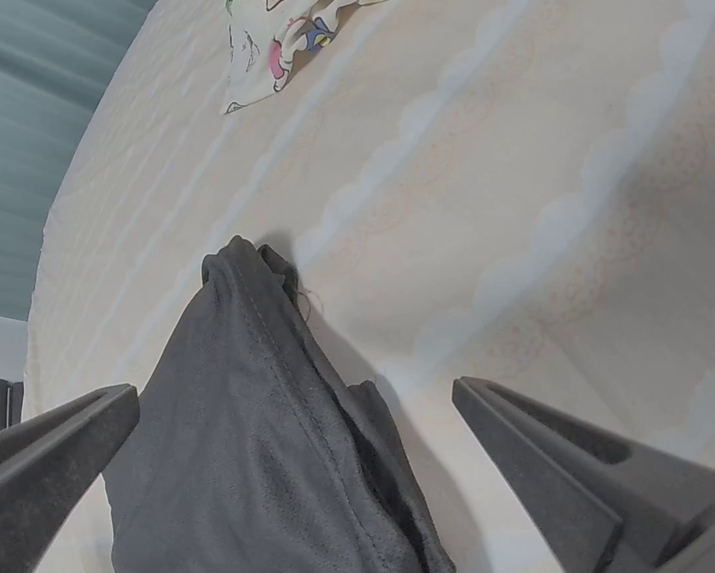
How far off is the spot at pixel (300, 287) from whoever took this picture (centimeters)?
That's 17.7 centimeters.
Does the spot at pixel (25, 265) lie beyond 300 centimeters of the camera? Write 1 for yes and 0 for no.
0
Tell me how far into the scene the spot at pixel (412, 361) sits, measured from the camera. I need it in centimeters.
Depth: 13.8 centimeters.
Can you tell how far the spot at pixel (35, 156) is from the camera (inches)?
Maybe 41.8 inches.
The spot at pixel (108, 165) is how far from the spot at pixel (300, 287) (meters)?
0.567 meters or so.
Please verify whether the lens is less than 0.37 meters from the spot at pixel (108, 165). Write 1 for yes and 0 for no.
0
